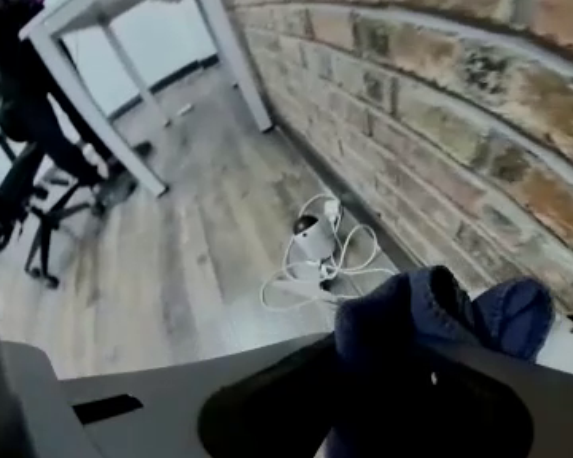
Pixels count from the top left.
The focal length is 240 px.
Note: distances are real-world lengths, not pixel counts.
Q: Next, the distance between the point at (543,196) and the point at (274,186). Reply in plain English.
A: 0.718 m or so.
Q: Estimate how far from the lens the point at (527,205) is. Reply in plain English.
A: Around 0.117 m.
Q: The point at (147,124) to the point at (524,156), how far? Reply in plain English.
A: Looks like 2.110 m.
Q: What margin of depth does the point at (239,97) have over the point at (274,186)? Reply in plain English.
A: Estimated 0.574 m.
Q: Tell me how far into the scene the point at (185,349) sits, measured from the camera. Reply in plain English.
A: 0.590 m, roughly.
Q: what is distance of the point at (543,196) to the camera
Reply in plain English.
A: The depth is 0.100 m.
